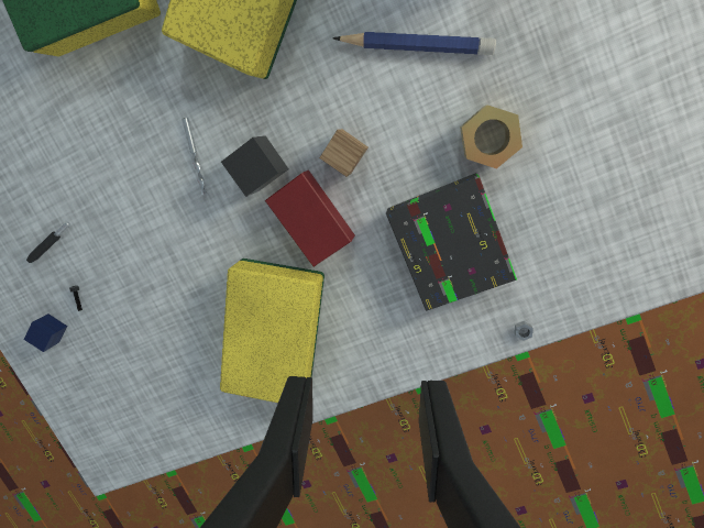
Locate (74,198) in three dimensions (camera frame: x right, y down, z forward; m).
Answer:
(-0.237, -0.056, 0.432)

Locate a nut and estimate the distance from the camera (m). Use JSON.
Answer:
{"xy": [509, 139], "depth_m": 0.351}

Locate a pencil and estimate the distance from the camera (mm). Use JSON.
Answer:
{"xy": [421, 43], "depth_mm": 352}

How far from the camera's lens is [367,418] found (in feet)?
5.041

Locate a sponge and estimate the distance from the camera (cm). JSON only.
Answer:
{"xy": [268, 327], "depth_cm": 40.5}

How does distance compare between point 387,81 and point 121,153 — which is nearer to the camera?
point 387,81

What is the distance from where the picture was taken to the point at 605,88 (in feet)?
1.157

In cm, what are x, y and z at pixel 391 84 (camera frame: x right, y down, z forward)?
(2.9, -13.2, 37.1)

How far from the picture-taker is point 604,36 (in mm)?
344

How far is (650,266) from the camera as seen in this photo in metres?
0.381

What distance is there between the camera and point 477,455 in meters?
1.519

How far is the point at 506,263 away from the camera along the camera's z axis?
0.370 metres

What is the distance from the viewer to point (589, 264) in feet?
1.270

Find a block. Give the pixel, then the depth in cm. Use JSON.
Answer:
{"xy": [254, 165], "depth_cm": 37.0}

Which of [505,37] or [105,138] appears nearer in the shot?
[505,37]

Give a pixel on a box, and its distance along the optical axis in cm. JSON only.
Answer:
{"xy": [451, 242], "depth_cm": 37.2}

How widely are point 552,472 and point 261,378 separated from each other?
137.7cm

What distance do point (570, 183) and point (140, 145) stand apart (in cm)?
33.8

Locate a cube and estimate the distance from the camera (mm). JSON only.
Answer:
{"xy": [343, 152], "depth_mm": 365}

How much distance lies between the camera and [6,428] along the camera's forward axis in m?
1.744

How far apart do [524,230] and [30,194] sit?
41.4 cm

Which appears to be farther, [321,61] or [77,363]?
[77,363]

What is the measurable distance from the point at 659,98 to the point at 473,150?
0.433 ft
